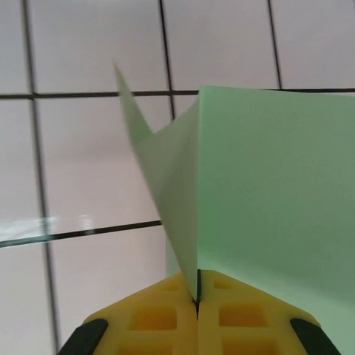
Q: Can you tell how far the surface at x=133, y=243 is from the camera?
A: 0.218 meters
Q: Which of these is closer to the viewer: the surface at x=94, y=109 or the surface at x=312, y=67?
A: the surface at x=94, y=109
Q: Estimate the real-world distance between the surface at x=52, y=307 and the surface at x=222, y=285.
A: 0.169 meters
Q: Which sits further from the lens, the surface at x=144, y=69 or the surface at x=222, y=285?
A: the surface at x=144, y=69
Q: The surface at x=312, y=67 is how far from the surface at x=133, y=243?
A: 0.225 meters
